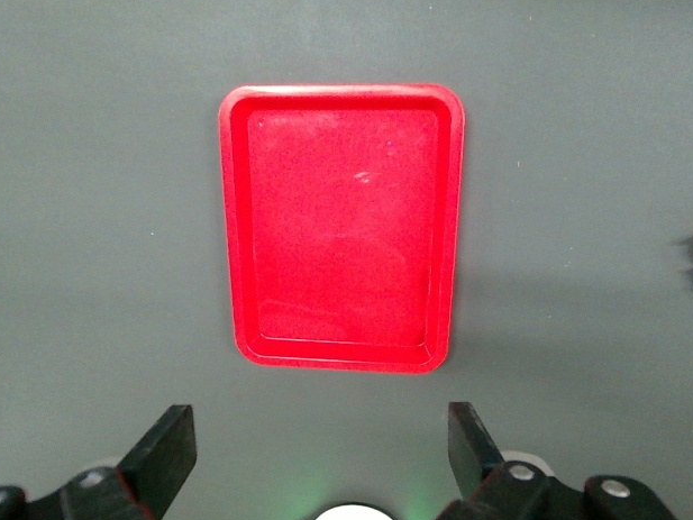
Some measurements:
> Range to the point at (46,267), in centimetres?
58.3 centimetres
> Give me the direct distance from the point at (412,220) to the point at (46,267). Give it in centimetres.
48.9 centimetres
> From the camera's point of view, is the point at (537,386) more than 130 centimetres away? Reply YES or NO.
NO
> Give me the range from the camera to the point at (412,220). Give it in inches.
20.1 inches
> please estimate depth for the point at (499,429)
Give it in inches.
22.5 inches
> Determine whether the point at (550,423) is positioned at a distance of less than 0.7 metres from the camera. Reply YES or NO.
YES
